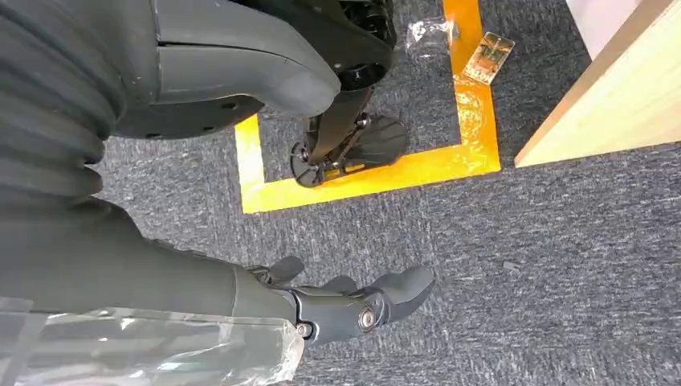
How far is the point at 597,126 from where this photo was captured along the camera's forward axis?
1.192ft

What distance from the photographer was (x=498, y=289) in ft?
1.952

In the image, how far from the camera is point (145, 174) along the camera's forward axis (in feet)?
2.884

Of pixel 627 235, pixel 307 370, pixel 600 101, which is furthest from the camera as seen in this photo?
pixel 307 370

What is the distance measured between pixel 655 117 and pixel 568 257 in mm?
282

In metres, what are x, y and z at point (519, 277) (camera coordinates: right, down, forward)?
(0.303, 0.138, 0.585)

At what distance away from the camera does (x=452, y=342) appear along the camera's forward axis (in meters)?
0.614

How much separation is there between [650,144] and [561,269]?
0.756 feet

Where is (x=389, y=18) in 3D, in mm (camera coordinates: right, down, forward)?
(38, -141, 276)

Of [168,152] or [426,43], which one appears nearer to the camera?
[426,43]

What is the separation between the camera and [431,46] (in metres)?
0.652

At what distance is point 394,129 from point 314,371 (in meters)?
0.503

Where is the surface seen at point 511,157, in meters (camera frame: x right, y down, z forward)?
(0.297, -0.067, 0.602)

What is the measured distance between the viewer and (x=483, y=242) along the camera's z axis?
23.94 inches

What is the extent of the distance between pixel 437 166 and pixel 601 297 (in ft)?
1.096

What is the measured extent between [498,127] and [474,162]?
0.073 meters

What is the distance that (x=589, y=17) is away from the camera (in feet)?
1.805

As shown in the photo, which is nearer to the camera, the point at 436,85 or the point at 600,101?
the point at 600,101

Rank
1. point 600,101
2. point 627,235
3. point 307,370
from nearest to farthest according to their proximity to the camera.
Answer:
1. point 600,101
2. point 627,235
3. point 307,370

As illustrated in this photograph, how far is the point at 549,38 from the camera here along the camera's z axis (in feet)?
1.952

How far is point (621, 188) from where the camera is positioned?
547mm

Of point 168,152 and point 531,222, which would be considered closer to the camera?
point 531,222

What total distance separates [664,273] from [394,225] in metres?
0.418
